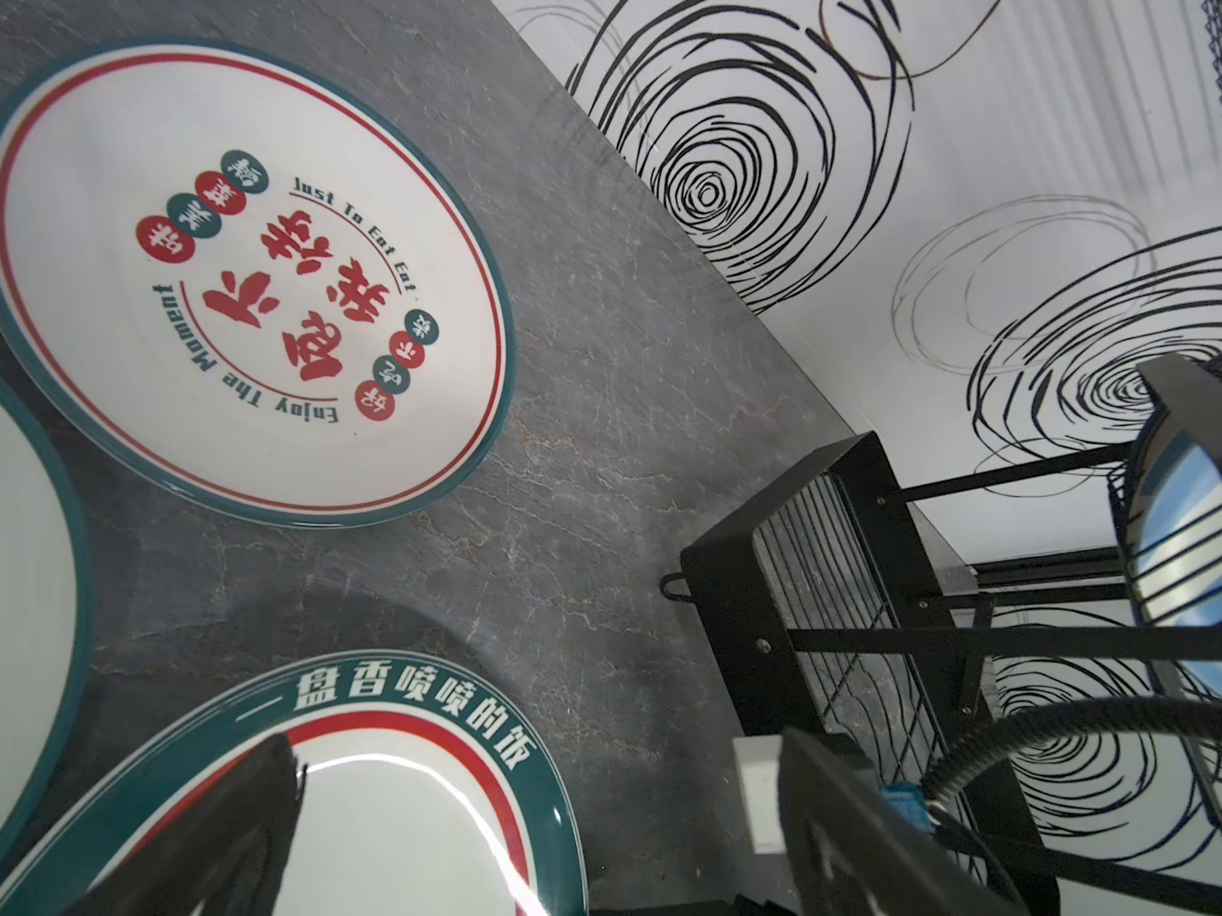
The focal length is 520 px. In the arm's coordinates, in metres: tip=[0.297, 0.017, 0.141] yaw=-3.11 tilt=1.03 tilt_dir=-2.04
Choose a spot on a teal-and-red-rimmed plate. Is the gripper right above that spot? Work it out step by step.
Teal-and-red-rimmed plate: pixel (245, 292)
Going straight down, the gripper lands at: (329, 718)
Offset right in the picture ≈ -0.054 m
Offset up in the picture ≈ 0.153 m
Picture right, in the arm's axes = (cos(yaw), sin(yaw)) = (cos(-3.11), sin(-3.11)) = (-1.000, -0.032)
Picture up, in the arm's axes = (-sin(yaw), cos(yaw)) = (0.032, -1.000)
Move = offset right · picture right + offset up · picture up = -0.054 · (-1.000, -0.032) + 0.153 · (0.032, -1.000) = (0.059, -0.151) m
Target = tip + move = (0.297, 0.017) + (0.059, -0.151) = (0.356, -0.134) m
Length of the move = √(0.059² + (-0.151)²) = 0.162 m
Lined up (within 0.02 m)? 0.162 ≥ 0.02, so no
